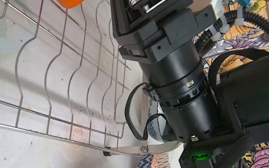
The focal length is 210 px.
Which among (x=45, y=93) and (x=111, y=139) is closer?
(x=45, y=93)

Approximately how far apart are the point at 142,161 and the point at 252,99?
276 mm

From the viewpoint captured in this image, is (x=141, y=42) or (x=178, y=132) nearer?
(x=141, y=42)

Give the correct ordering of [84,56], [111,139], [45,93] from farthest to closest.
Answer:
[111,139] > [84,56] > [45,93]

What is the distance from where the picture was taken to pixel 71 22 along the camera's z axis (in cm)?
33.2

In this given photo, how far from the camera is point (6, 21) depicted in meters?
0.239

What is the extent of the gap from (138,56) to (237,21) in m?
0.120

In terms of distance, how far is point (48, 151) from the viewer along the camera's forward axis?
0.850ft

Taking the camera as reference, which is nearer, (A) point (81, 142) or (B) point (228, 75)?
(B) point (228, 75)

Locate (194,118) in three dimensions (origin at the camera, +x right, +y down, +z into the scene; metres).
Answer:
(0.060, 0.034, 0.220)

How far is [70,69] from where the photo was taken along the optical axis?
31.5cm

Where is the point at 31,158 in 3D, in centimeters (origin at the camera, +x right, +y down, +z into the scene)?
(-12.5, 8.4, 23.6)

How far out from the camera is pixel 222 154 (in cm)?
21.1

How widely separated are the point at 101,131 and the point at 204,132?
0.196 m

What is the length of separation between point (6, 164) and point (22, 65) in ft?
0.355

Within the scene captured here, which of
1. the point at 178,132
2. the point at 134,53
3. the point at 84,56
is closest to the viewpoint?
the point at 134,53

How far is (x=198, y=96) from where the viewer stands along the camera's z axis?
0.216 meters

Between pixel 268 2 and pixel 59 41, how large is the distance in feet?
1.662

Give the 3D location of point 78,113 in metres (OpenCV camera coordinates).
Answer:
(-0.088, 0.044, 0.316)

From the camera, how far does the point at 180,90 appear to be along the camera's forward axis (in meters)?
0.212

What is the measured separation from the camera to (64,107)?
294 mm

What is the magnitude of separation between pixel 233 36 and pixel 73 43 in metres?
0.509

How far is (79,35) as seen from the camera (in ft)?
1.130
